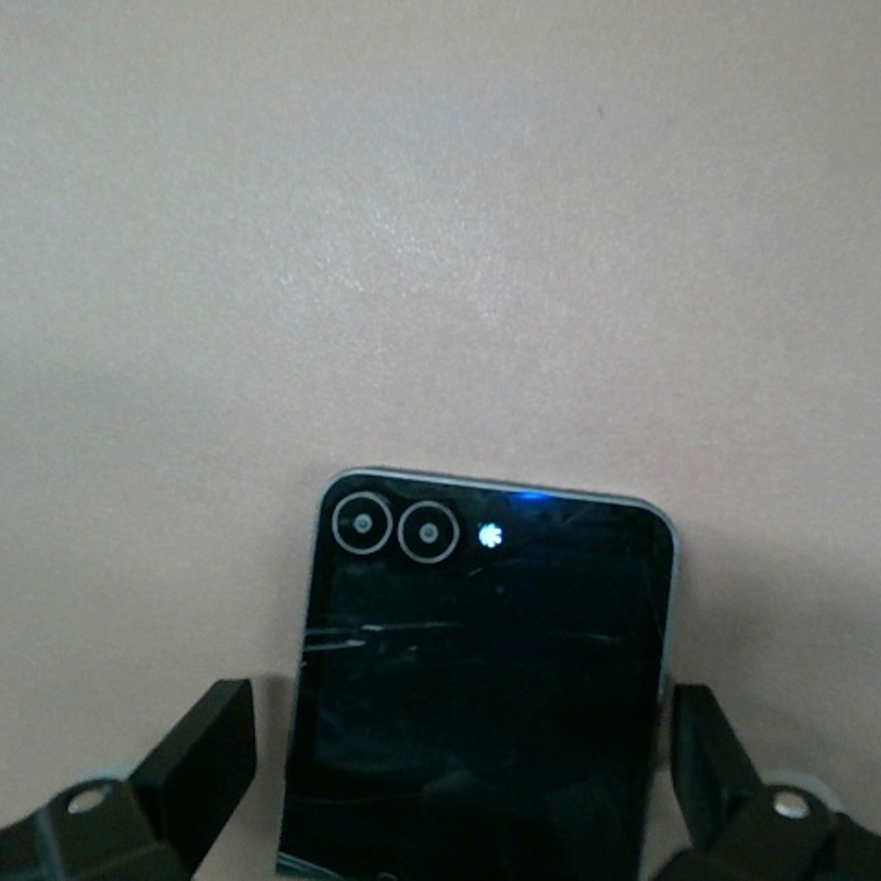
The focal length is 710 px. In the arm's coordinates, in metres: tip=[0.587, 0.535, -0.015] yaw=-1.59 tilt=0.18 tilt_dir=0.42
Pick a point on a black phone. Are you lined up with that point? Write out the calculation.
Black phone: at (478, 681)
Spot straight below the gripper: (469, 701)
Gap right in the picture ≈ 0.006 m
Gap up in the picture ≈ 0.012 m
Picture right, in the arm's axes = (cos(yaw), sin(yaw)) = (cos(-1.59), sin(-1.59)) = (-0.019, -1.000)
Picture up, in the arm's axes = (-sin(yaw), cos(yaw)) = (1.000, -0.019)
Move = gap right × picture right + gap up × picture up = 0.006 × (-0.019, -1.000) + 0.012 × (1.000, -0.019) = (0.012, -0.006) m
Target = tip + move = (0.587, 0.535) + (0.012, -0.006) = (0.599, 0.529) m
Distance to move = √(0.012² + (-0.006)²) = 0.013 m
Lined up (within 0.02 m)? 0.013 < 0.02, so yes
